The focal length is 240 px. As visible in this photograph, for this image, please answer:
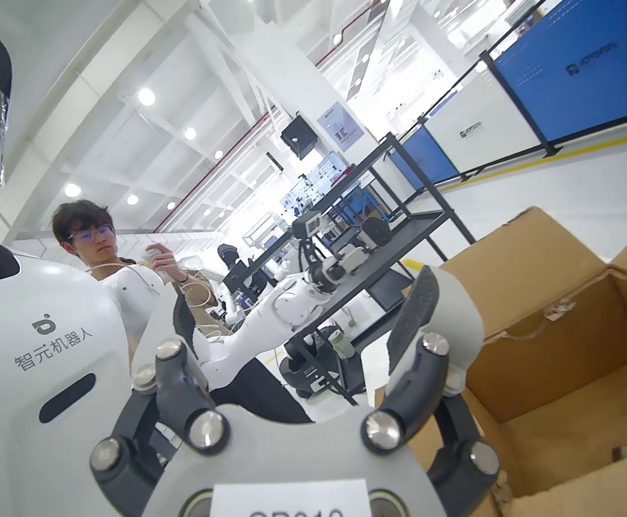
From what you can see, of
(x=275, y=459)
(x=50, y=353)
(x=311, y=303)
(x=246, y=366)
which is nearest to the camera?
(x=275, y=459)

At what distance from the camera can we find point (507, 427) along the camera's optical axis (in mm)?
324

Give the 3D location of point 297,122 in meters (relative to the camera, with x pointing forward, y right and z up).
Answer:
(3.458, -0.106, 1.980)

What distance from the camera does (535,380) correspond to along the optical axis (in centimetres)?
30.1

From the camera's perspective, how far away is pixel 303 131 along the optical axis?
3.477 meters

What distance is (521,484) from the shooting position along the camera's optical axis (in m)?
0.256

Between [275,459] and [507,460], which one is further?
[507,460]

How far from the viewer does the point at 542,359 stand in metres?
0.290

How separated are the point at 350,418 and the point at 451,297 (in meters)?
0.050

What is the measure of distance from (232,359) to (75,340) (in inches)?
14.00

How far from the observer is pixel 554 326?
27.7 centimetres

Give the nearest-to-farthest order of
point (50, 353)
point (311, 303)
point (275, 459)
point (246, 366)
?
1. point (275, 459)
2. point (50, 353)
3. point (311, 303)
4. point (246, 366)

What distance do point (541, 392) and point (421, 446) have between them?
0.215m

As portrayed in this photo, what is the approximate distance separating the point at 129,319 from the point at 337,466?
1.643 feet

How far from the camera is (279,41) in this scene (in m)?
3.281

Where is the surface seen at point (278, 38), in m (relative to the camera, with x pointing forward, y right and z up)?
(3.270, -0.367, 3.193)

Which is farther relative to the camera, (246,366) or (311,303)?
(246,366)

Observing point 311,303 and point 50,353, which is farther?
point 311,303

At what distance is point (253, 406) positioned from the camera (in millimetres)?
807

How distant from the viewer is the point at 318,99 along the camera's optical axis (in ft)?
11.192

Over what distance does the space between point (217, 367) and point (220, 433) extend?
23.09 inches

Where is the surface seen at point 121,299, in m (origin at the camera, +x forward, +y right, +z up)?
(0.415, -0.326, -0.079)

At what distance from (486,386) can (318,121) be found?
12.595ft
